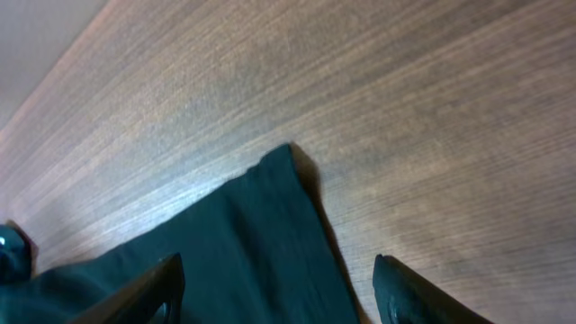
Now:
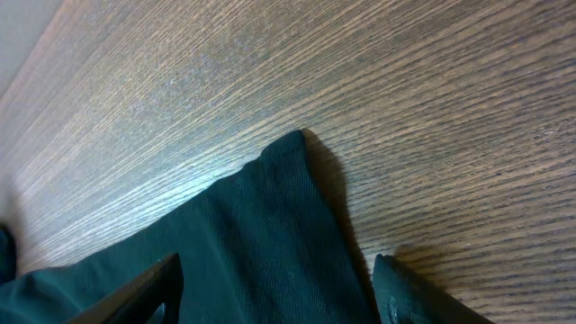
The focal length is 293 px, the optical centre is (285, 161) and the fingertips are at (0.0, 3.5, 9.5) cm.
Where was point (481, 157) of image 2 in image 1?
[403, 159]
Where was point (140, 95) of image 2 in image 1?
[159, 115]
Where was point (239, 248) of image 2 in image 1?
[245, 232]
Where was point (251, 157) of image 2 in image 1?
[253, 163]
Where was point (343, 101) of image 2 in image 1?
[317, 123]
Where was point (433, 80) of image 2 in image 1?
[375, 111]
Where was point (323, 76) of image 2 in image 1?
[304, 106]
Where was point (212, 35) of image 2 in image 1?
[220, 71]
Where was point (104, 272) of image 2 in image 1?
[129, 259]
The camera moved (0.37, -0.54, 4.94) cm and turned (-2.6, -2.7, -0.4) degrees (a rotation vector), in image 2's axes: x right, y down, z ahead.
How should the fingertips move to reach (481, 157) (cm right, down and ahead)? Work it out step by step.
In image 1: (403, 159)
Lens distortion: small
With the camera's turn undone = (403, 159) rotated by (2.6, 2.7, 0.4) degrees = (420, 146)
Shift in x = 420 − 481 = -61 px
Pixels from centre = 420 − 285 = 135 px
Depth = (focal length × move right − pixels from centre × move ahead) ÷ shift = (293 × 0.37 − 135 × 4.94) ÷ (-61) = (108.41 − 666.9) ÷ (-61) = -558.49 ÷ (-61) = 9.2 cm
Right of the camera = (x − centre x) × depth ÷ focal length = (481 − 285) × 9.2 ÷ 293 = 6.2 cm
Down from the camera = (y − centre y) × depth ÷ focal length = (157 − 161) × 9.2 ÷ 293 = -0.1 cm
Offset = (right, down, depth) − fingertips = (6.2, -0.1, 9.2) − (0.0, 3.5, 9.5) = (6.2, -3.6, -0.3) cm
Is that point where the fingertips would close? no
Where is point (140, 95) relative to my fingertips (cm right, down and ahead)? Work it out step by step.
In image 1: (159, 115)
Lens distortion: small
With the camera's turn undone = (159, 115) rotated by (2.6, 2.7, 0.4) degrees = (174, 101)
Shift in x = 174 − 140 = 34 px
Pixels from centre = 174 − 285 = -111 px
Depth = (focal length × move right − pixels from centre × move ahead) ÷ shift = (293 × 0.37 − (-111) × 4.94) ÷ 34 = (108.41 − (-548.34)) ÷ 34 = 656.75 ÷ 34 = 19.3 cm
Right of the camera = (x − centre x) × depth ÷ focal length = (140 − 285) × 19.3 ÷ 293 = -9.6 cm
Down from the camera = (y − centre y) × depth ÷ focal length = (95 − 161) × 19.3 ÷ 293 = -4.3 cm
Offset = (right, down, depth) − fingertips = (-9.6, -4.3, 19.3) − (0.0, 3.5, 9.5) = (-9.6, -7.8, 9.8) cm
Is that point where the fingertips would close? no
